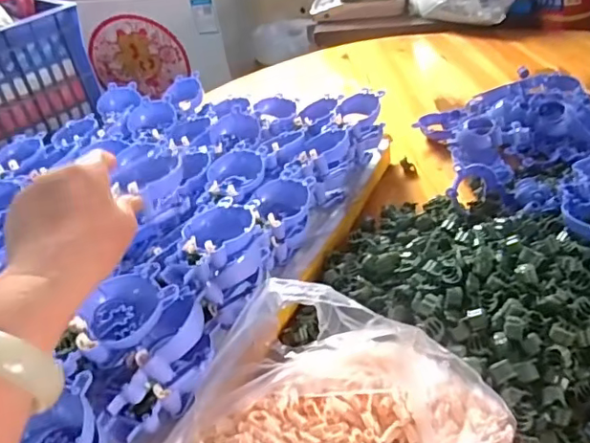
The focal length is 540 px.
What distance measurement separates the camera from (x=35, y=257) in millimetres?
322

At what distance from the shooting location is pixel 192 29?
1.721 metres

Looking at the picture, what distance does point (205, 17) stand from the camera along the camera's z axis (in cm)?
167.9

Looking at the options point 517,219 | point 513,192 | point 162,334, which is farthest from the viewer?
point 513,192

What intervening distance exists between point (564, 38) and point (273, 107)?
701 mm

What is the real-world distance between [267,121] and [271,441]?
42.9 cm

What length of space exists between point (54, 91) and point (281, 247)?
1.104 meters

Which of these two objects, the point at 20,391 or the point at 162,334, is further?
the point at 162,334

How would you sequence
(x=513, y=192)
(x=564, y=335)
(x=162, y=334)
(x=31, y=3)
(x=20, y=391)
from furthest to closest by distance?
(x=31, y=3) > (x=513, y=192) > (x=162, y=334) > (x=564, y=335) > (x=20, y=391)

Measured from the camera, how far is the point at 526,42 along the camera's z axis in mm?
1069

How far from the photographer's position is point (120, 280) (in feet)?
1.476

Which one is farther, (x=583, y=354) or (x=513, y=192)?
(x=513, y=192)

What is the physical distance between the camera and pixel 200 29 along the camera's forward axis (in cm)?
171.5

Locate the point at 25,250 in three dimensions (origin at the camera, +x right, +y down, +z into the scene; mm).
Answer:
(-151, 15, 330)

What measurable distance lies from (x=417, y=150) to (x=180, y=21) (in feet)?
4.007

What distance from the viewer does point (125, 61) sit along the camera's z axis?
1.842 meters

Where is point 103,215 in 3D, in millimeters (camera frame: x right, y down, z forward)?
(-117, -5, 353)

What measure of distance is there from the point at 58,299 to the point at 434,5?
110.0cm

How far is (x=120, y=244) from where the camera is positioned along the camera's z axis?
1.169ft

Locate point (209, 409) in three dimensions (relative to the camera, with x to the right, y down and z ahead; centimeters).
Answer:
(-6.0, 13.8, 42.3)

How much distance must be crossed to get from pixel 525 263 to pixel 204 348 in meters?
0.268

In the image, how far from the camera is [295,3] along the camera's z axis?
2238 mm

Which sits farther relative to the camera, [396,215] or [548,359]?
[396,215]
